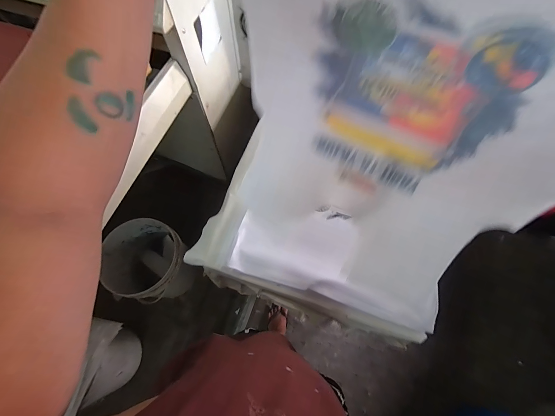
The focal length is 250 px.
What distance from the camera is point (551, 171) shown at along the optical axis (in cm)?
35.4

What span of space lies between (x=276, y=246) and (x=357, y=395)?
1096 mm

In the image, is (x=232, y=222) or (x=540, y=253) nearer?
(x=232, y=222)

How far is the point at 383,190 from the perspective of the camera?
1.689ft

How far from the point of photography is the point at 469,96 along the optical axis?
33.7 centimetres

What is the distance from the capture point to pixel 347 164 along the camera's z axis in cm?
51.9

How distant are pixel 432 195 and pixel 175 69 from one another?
74.7 cm

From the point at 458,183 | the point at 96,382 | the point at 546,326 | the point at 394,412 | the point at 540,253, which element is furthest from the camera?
the point at 540,253

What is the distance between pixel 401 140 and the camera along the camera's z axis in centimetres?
44.3

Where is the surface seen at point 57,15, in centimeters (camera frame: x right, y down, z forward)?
(-15.6, -13.7, 17.7)

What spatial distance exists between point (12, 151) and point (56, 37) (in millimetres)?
87

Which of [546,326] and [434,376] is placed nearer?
[434,376]

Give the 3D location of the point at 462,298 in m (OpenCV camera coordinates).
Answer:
(0.970, 0.477, 1.314)

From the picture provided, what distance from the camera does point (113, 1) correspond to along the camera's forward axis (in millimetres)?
182

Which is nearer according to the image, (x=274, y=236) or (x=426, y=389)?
(x=274, y=236)

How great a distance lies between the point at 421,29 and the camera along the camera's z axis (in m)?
0.30

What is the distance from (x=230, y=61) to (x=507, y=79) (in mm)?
892

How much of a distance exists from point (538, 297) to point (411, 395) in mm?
1182

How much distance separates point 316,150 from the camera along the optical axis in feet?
1.76

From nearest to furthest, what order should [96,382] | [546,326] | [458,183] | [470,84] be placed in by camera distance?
[470,84] → [458,183] → [96,382] → [546,326]

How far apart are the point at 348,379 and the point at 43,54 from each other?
5.006ft

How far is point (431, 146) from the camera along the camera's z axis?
0.42m

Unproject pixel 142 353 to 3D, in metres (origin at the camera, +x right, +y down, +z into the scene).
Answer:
(-0.604, 0.650, 1.122)
